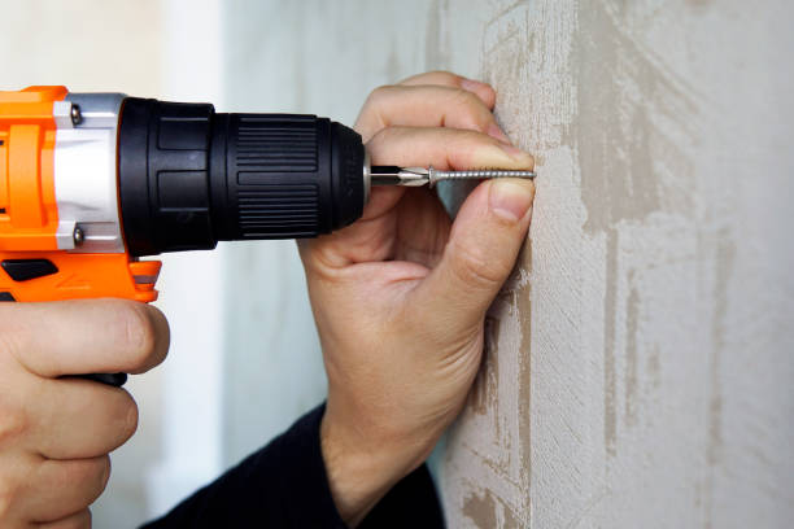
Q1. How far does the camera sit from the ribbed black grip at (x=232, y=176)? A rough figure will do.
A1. About 0.30 m

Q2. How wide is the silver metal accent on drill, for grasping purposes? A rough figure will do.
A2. About 0.02 m

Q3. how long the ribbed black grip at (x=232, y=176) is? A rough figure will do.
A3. About 0.08 m

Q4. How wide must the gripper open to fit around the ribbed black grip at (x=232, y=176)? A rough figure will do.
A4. About 0.04 m

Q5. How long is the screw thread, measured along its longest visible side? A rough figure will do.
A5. About 0.03 m

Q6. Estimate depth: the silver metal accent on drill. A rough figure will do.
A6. About 0.30 m

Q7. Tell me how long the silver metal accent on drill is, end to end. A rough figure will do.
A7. About 0.05 m

